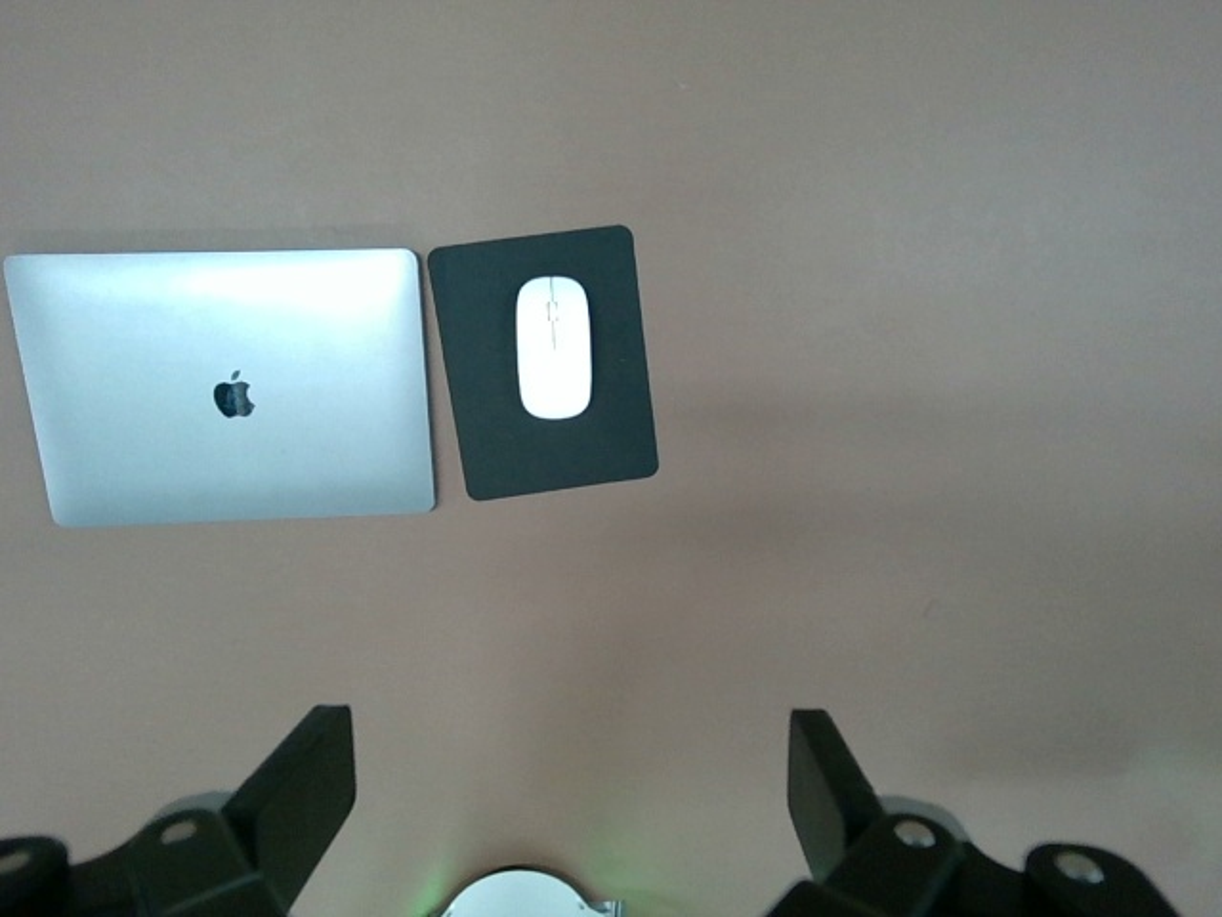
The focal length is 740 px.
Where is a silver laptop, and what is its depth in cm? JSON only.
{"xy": [214, 386], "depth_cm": 57.6}
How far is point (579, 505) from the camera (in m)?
0.64
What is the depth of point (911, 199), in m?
0.61
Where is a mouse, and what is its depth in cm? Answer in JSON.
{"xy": [554, 306], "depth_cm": 58.0}
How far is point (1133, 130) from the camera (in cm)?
61.6
